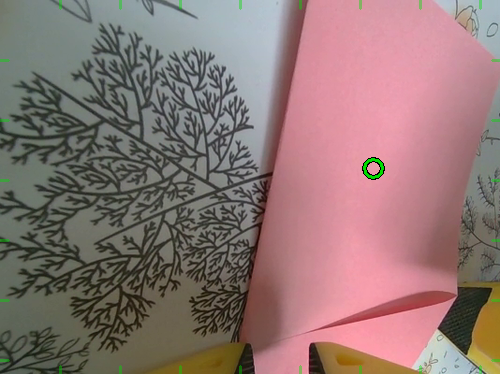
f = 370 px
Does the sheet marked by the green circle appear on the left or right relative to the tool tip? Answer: Right.
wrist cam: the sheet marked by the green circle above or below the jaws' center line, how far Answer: Up by 41 millimetres.
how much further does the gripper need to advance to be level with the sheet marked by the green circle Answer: 32 millimetres.
